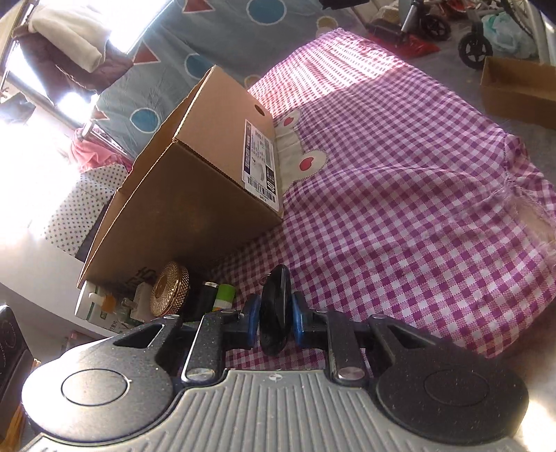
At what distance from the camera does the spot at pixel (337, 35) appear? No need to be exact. 35 centimetres
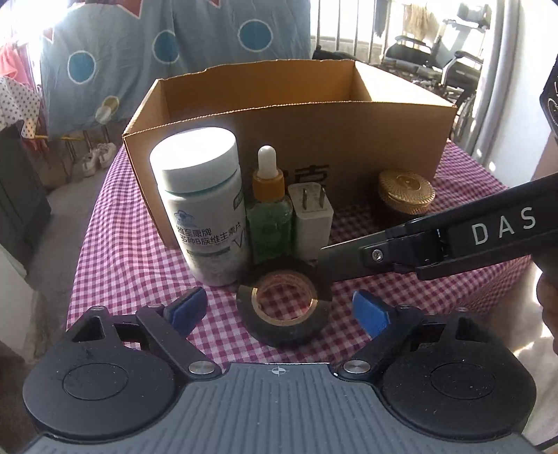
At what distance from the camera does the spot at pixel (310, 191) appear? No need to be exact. 19 centimetres
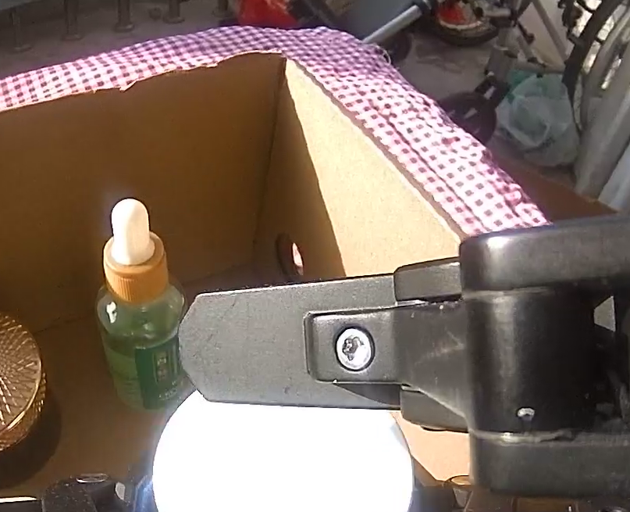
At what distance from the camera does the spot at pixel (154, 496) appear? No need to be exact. 10 centimetres
